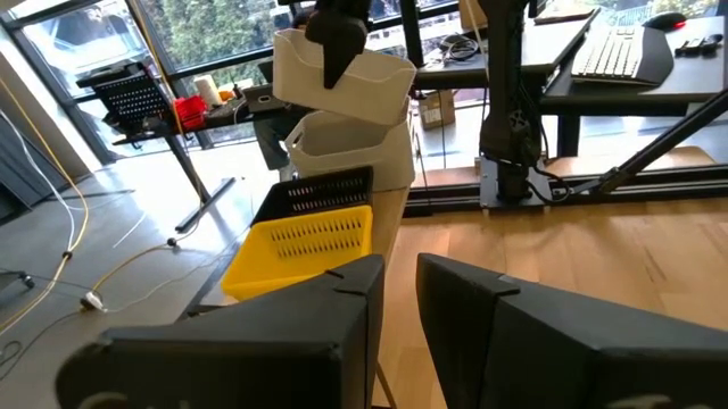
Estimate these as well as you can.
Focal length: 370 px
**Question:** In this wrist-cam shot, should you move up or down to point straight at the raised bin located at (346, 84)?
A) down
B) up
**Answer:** B) up

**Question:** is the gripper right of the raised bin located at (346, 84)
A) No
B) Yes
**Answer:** B) Yes

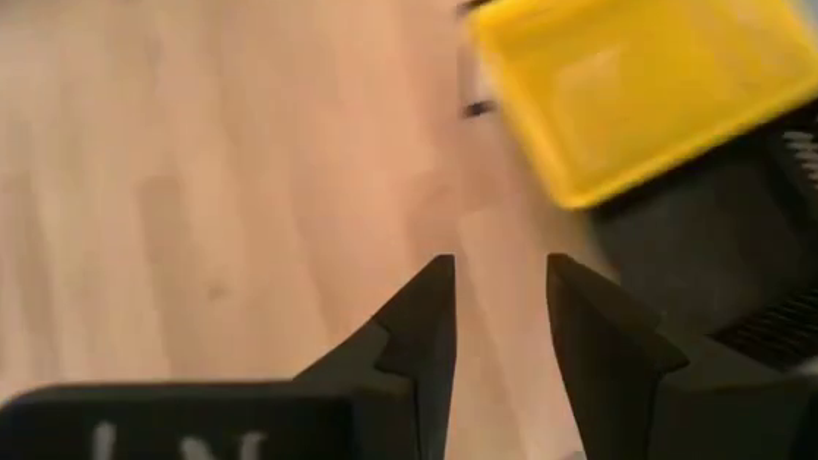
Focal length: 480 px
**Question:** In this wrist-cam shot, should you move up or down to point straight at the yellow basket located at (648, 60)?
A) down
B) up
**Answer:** B) up

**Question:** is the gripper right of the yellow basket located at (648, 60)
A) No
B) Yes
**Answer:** A) No

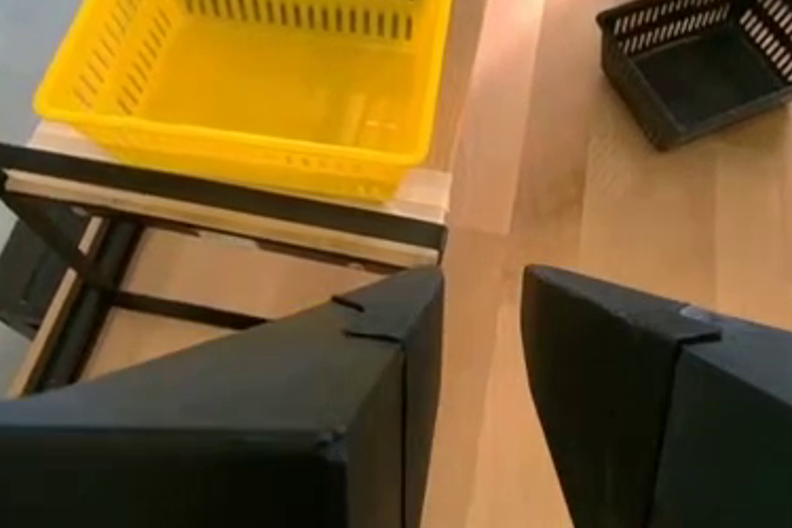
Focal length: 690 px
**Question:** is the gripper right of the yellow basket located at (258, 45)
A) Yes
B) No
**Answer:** A) Yes

